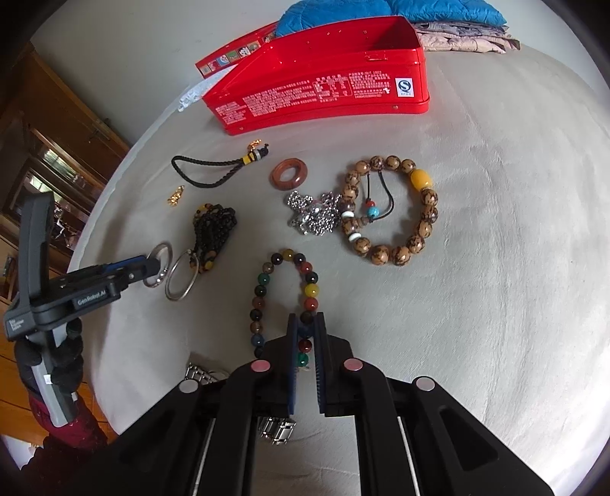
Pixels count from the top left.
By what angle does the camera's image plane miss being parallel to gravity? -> 56°
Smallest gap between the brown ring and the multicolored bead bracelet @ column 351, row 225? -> 3 centimeters
